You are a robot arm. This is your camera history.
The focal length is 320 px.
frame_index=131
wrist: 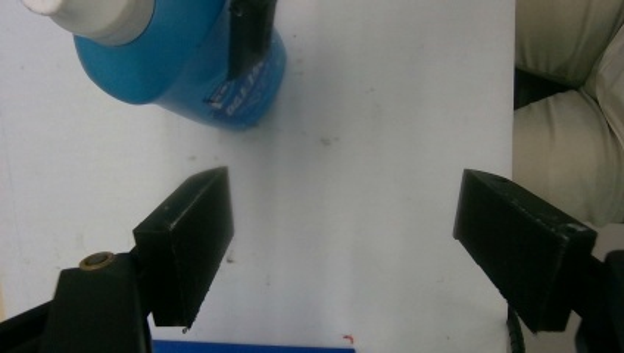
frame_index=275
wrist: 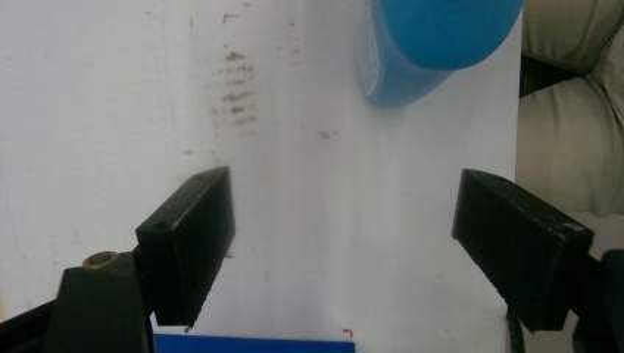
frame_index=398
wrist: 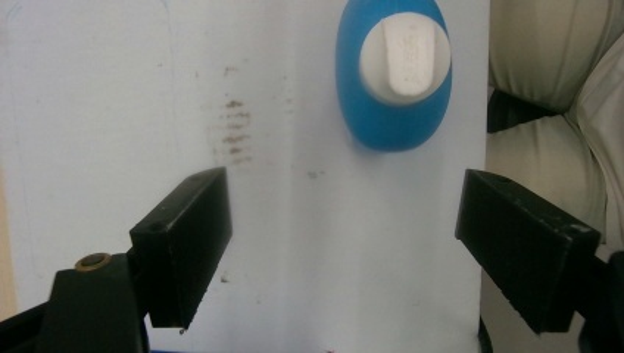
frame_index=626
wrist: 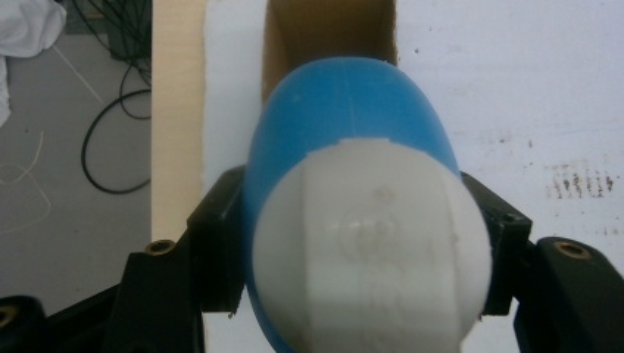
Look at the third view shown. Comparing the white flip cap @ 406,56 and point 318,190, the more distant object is point 318,190.
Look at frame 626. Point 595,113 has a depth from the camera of 36.7 centimetres.
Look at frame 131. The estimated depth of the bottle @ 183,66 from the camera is 13.3 centimetres.
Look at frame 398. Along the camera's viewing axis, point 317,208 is 31.7 centimetres out.
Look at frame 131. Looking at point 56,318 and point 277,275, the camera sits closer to point 56,318.
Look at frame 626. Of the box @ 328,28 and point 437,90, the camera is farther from point 437,90.
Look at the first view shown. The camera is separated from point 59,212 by 31.5 centimetres.
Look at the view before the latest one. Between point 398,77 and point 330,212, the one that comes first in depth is point 398,77.
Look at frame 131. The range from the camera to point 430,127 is 28.1 centimetres.
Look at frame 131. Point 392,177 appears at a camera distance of 28.8 centimetres.
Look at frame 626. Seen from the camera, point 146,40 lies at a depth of 112.6 centimetres.
